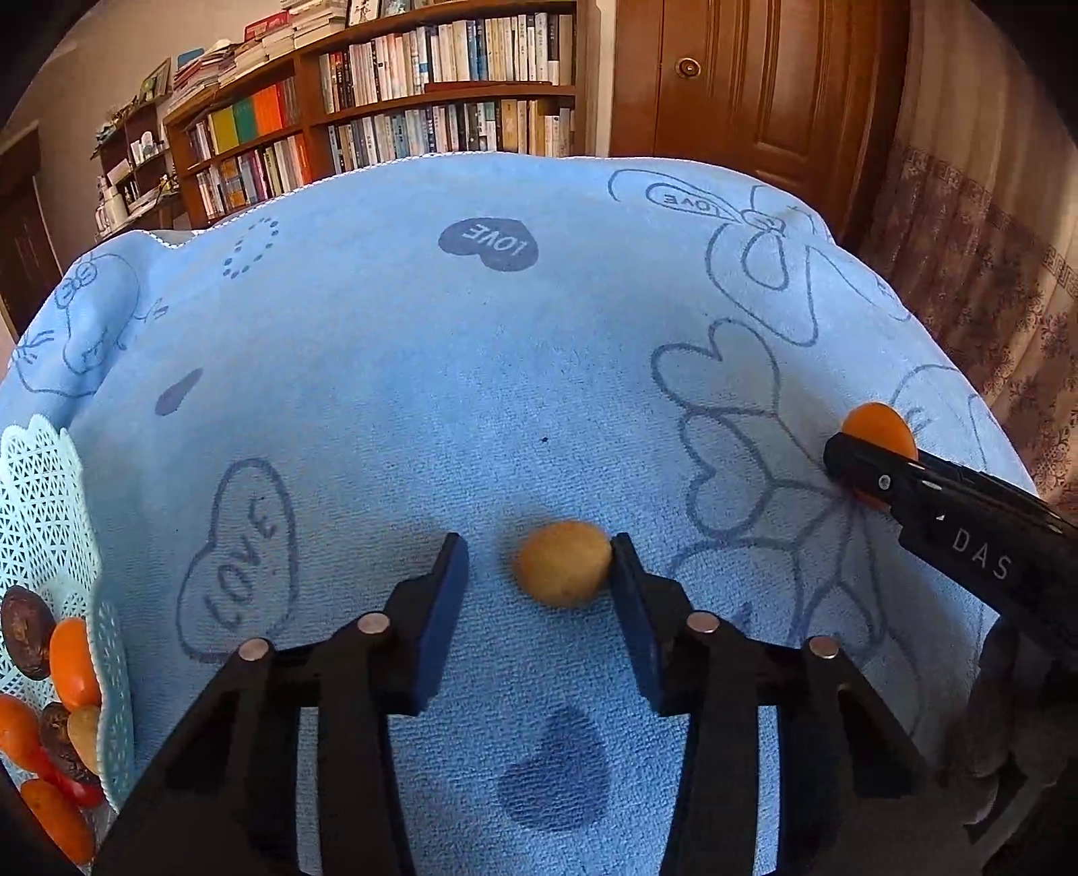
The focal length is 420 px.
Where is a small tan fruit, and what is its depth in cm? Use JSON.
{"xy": [563, 564], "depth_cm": 10.6}
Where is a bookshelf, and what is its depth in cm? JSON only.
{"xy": [312, 126], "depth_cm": 83.9}
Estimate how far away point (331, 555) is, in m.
0.12
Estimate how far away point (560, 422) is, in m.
0.16
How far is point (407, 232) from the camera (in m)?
0.26
